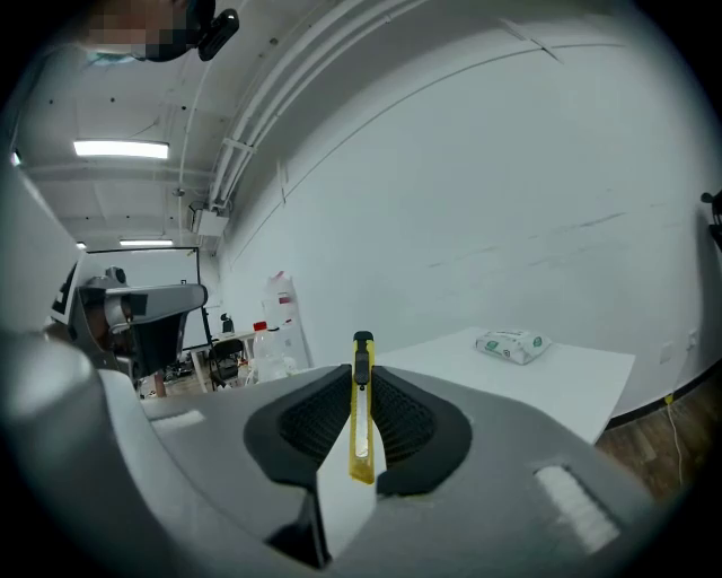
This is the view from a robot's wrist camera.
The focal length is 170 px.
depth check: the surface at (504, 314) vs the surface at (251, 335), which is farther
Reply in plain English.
the surface at (251, 335)
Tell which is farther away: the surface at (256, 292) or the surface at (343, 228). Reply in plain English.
My answer is the surface at (256, 292).
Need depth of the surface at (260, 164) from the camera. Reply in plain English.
The camera is 1.91m from the surface at (260, 164).
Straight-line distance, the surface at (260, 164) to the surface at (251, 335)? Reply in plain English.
Around 2.44m.
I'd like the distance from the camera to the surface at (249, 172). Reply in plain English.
Roughly 2.16m from the viewpoint.
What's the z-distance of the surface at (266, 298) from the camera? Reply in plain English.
Depth: 1.38m.
